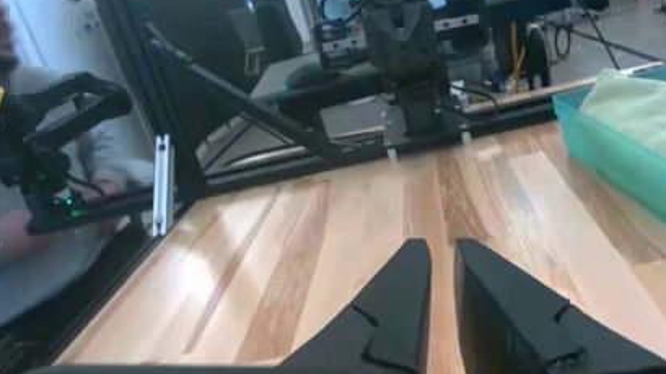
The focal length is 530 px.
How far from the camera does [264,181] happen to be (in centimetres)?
80.0

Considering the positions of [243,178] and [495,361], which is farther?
[243,178]

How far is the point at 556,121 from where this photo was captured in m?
0.69

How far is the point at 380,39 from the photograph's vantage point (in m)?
0.56

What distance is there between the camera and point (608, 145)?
1.555ft

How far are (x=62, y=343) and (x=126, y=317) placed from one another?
0.189 ft

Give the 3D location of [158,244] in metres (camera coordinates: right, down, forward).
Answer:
(-0.215, 0.071, 0.690)

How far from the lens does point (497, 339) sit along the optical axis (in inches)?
3.20

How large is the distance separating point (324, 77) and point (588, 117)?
0.69 m

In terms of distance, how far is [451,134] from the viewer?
0.72 meters

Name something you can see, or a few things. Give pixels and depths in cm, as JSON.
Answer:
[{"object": "pale green towel", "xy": [657, 113], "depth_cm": 44.3}]

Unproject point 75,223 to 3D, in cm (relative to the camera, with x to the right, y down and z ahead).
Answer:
(-39.3, 5.5, 86.2)

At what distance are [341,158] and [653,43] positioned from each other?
159.08 inches

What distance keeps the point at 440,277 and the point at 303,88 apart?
736 mm

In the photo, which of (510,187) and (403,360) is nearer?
(403,360)

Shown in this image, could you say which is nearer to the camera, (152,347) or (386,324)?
(386,324)

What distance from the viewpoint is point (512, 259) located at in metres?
0.43

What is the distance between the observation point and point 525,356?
0.07 meters
